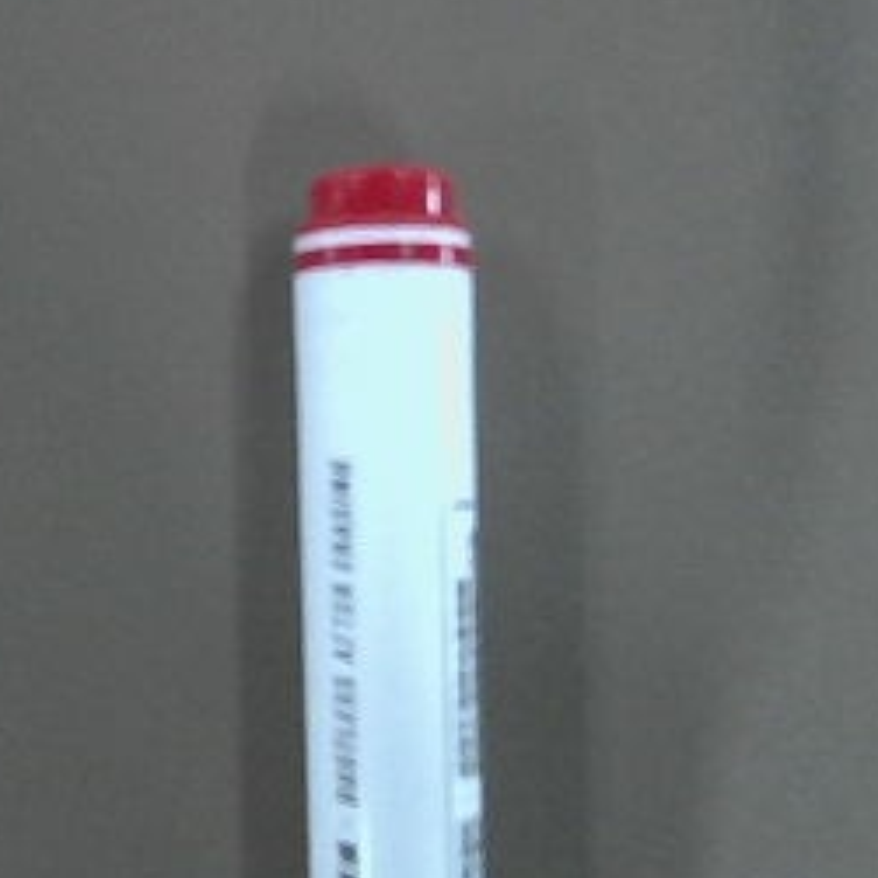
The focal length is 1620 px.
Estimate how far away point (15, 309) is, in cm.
15.3
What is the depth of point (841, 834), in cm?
15.2
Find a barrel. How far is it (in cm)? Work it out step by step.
Position in the image: (390, 729)
Edge pixels: (306, 728), (480, 724)
Size in pixels = sqrt((480 - 306)^2 + (728 - 724)^2) = 174 px
True size: about 1.5 cm
Distance from the camera = focal length * true size / size in pixels = 1620 * 1.5 / 174 = 14.0 cm
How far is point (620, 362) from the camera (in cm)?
15.2
